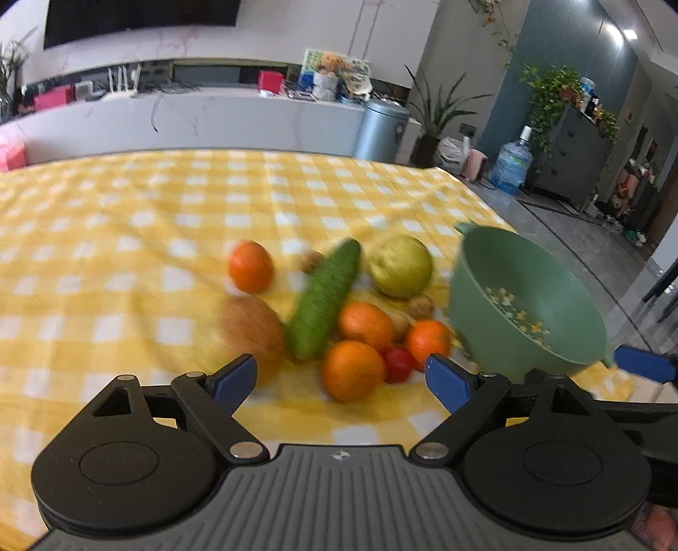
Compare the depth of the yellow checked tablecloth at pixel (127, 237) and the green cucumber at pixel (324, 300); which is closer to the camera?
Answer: The green cucumber
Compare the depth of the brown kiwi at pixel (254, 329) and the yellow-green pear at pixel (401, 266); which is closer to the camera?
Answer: The brown kiwi
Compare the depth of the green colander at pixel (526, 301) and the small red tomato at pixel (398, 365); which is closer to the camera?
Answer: The small red tomato
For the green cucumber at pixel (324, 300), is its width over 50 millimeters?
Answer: Nope
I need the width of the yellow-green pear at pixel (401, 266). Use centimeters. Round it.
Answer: 6 centimeters
